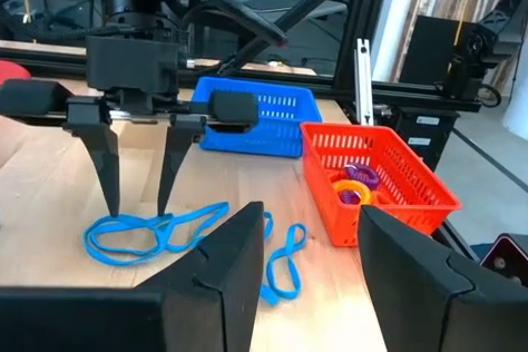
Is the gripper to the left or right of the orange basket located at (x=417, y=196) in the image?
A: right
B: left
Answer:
B
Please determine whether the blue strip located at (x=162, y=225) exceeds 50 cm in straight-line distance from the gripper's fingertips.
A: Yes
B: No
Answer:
B
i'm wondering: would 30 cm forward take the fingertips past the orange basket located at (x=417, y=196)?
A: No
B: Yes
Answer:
B
